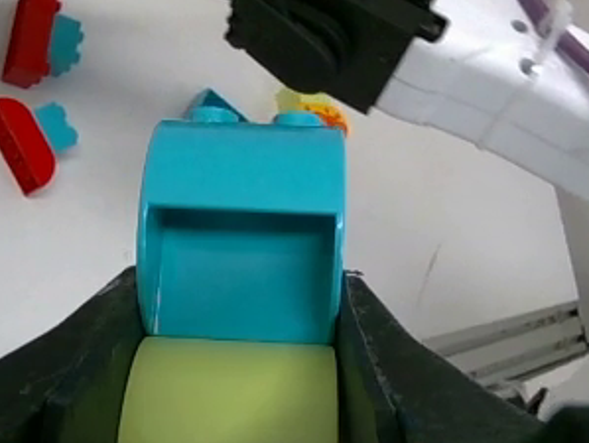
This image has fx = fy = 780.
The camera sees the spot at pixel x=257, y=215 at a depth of 123 mm.
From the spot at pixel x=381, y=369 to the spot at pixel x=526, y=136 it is 255 mm.
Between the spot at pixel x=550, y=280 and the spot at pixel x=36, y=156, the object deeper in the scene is the spot at pixel x=550, y=280.
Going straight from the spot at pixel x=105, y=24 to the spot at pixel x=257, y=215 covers 490 mm.
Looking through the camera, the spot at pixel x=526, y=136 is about 328 mm away.
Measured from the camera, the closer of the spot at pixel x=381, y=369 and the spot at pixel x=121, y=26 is the spot at pixel x=381, y=369.
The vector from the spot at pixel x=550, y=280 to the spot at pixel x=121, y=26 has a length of 537 mm.
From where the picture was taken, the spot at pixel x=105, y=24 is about 571 mm away.
